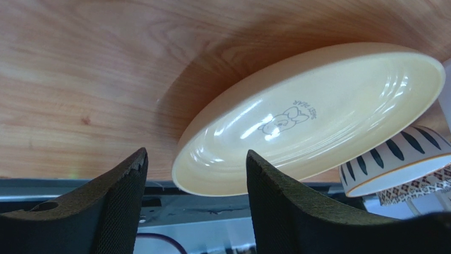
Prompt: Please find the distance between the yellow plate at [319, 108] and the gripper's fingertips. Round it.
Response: 5 in

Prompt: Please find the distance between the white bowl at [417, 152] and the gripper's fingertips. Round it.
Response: 9 in

